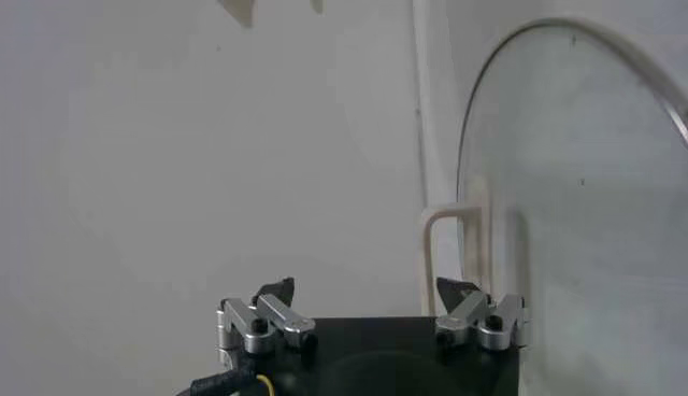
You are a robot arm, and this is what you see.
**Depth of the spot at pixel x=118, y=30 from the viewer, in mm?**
about 575 mm

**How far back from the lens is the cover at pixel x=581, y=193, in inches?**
about 7.0 in

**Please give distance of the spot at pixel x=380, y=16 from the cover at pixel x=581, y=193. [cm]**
about 48.7 cm

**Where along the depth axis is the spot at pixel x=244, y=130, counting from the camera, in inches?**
about 23.0 in

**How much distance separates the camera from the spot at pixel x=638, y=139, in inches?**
about 5.5 in

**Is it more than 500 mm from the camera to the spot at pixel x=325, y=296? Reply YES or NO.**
YES

